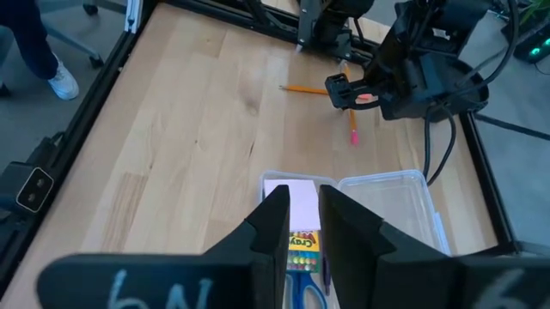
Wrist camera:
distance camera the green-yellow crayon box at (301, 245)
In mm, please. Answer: 363 mm.
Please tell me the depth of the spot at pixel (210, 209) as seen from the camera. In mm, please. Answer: 394 mm.
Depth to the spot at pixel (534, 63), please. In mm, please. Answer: 2803 mm.
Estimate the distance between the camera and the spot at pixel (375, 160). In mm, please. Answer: 530 mm.
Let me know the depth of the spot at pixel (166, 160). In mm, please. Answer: 407 mm.
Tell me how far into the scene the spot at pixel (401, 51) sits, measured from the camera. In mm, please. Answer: 365 mm.
